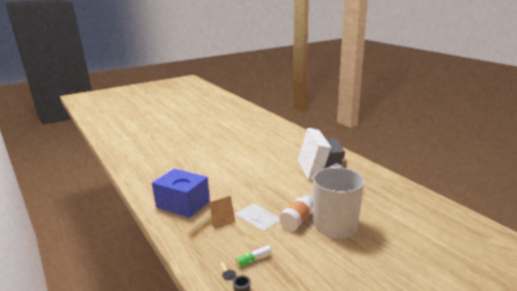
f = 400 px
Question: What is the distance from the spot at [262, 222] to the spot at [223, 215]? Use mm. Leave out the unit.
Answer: 82

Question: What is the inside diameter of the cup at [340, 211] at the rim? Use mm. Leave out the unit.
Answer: 93

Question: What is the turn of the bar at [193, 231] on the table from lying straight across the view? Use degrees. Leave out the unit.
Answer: 57

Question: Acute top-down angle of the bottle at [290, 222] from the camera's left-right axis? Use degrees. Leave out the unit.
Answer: 56

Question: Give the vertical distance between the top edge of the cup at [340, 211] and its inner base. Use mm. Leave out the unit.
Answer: 102

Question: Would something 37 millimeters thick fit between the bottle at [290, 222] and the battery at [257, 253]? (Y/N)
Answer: Y.

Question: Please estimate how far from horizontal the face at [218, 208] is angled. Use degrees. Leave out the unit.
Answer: 74

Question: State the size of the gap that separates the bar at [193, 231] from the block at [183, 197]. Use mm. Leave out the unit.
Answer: 41

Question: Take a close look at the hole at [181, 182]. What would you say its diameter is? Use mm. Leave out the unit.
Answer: 37

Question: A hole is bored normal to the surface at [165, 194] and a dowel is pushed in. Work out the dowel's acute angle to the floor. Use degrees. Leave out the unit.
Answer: 0

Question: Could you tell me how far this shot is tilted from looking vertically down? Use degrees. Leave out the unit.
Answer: 66

